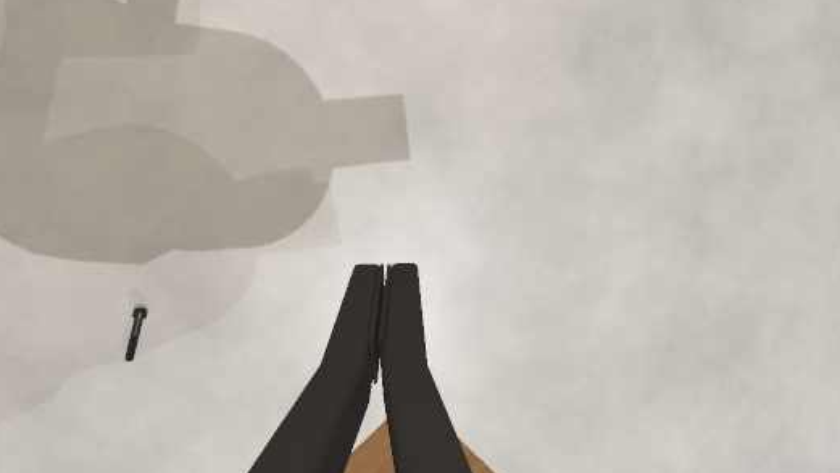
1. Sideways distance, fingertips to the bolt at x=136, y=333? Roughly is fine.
left 10 cm
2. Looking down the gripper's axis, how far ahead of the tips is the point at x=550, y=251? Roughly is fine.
9 cm
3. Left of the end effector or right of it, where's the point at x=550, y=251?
right
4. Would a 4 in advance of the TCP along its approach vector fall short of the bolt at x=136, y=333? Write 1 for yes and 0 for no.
0
